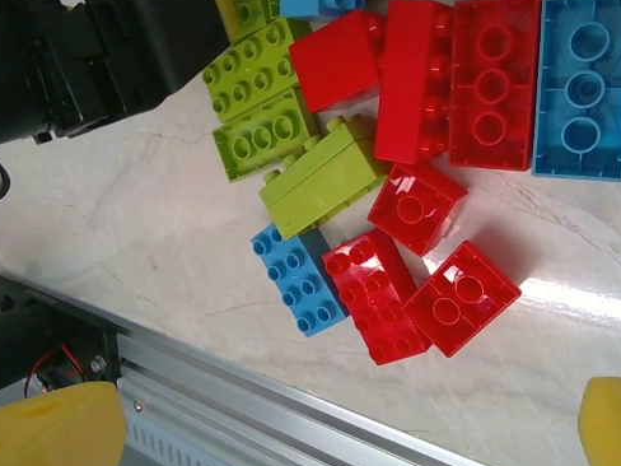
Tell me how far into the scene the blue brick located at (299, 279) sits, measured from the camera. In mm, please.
roughly 271 mm
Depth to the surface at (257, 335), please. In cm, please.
roughly 32.9 cm
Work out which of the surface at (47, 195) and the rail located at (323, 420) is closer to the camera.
the rail located at (323, 420)
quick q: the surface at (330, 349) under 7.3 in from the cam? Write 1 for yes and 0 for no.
0
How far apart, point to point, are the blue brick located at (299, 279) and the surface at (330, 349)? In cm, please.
roughly 5.3 cm
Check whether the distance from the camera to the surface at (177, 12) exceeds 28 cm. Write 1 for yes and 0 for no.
0
